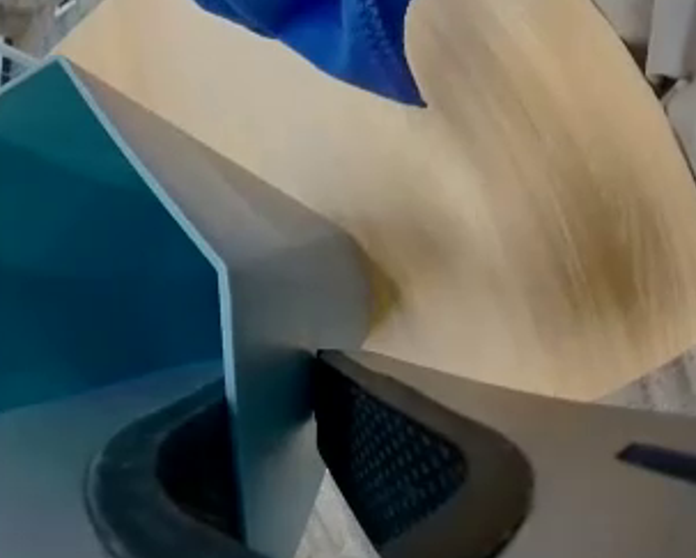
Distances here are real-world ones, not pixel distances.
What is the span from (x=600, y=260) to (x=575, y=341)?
0.081 m

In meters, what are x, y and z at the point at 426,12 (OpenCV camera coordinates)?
(0.100, -0.295, 0.319)

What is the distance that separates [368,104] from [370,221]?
0.426 feet

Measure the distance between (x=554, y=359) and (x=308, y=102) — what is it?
37.8 centimetres

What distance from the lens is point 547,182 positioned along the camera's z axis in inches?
12.60

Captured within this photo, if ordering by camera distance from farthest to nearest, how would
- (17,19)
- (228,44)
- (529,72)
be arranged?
1. (17,19)
2. (228,44)
3. (529,72)

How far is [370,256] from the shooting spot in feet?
1.204

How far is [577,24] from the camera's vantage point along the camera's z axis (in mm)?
287

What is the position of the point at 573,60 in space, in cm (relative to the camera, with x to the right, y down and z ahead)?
(25.0, -21.4, 29.5)

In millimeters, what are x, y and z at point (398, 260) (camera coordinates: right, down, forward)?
(52, -18, 361)

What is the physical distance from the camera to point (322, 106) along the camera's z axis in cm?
35.9

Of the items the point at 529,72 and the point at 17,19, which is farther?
the point at 17,19

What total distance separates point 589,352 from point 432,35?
0.370 meters

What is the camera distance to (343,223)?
370 millimetres

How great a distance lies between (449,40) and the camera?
319mm

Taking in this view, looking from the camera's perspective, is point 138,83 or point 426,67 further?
point 138,83

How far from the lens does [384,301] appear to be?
1.212 ft

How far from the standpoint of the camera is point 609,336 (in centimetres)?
32.2

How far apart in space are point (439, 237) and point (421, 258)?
0.028 meters

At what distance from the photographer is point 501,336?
0.344 meters

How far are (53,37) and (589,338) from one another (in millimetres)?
3003

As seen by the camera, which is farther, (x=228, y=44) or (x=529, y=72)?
(x=228, y=44)

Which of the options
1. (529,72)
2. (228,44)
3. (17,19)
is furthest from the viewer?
(17,19)
